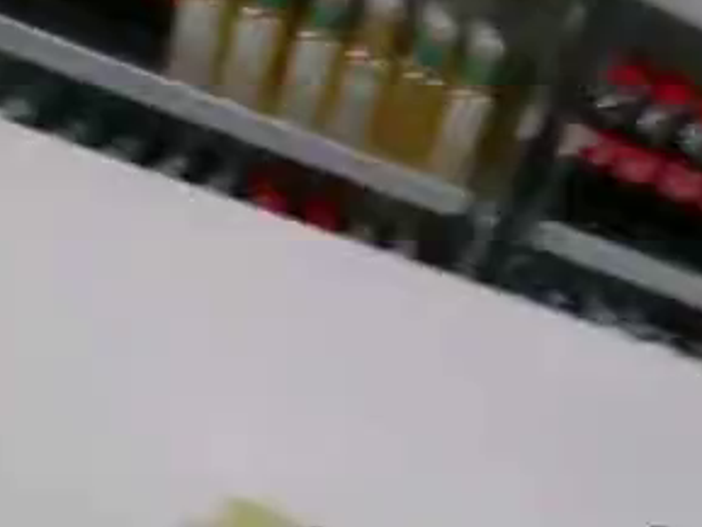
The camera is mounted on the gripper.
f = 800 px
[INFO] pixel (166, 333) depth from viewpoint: 42.2 cm
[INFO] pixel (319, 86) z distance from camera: 111.3 cm
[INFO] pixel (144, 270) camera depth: 47.4 cm
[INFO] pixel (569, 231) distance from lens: 113.2 cm
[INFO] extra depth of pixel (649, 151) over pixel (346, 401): 71.6 cm
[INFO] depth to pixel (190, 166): 127.5 cm
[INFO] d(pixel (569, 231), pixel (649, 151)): 16.5 cm
